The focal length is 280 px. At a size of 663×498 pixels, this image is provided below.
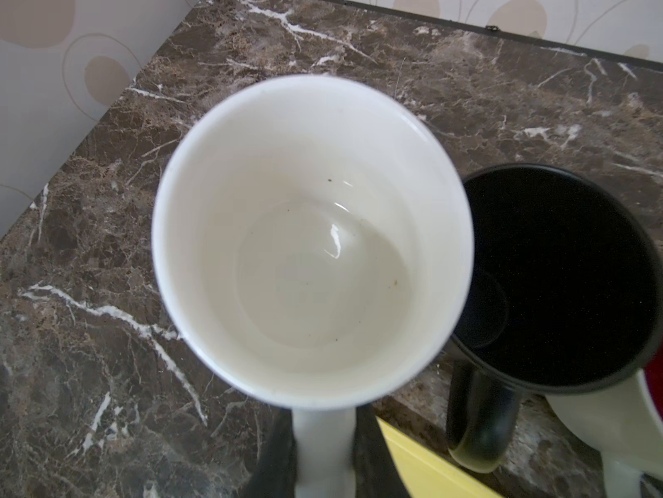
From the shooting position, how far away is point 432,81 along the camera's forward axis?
10.91 inches

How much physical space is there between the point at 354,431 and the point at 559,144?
0.280 m

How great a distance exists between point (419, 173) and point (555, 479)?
206 mm

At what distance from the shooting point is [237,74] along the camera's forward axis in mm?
320

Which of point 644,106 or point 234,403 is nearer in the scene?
point 234,403

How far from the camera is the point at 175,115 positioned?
0.313 metres

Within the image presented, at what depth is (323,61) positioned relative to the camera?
1.008ft

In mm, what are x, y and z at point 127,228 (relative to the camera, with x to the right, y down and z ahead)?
(-204, -19, 272)

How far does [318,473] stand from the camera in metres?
0.075

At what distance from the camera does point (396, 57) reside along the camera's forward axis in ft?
0.964

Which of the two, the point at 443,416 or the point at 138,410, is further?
the point at 138,410

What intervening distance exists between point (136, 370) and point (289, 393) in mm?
233

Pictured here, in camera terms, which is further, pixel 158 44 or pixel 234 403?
pixel 158 44

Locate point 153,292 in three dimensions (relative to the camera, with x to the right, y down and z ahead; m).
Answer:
(-0.160, 0.036, 0.246)

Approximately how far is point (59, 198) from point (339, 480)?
1.277ft

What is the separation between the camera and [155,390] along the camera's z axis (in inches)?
8.60

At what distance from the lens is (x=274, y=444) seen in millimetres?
69

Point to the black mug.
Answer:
(552,276)
